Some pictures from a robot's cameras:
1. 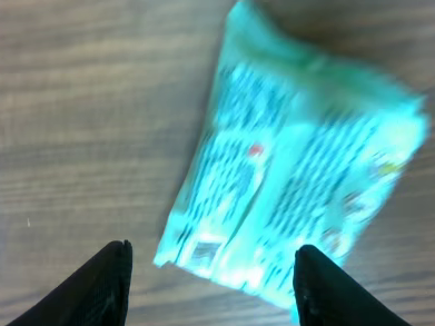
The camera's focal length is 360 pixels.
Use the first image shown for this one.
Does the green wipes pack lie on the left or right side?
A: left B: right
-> B
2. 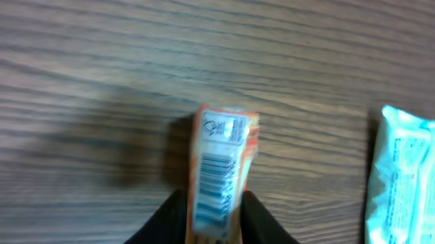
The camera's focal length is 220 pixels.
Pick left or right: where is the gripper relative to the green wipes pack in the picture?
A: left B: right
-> A
